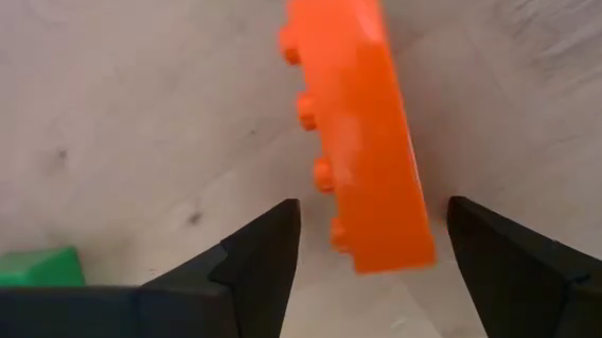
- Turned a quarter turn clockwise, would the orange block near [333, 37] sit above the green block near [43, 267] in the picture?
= no
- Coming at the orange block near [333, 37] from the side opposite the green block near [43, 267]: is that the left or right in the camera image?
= right
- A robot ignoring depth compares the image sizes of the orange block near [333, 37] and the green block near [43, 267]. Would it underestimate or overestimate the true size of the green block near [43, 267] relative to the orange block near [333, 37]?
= underestimate
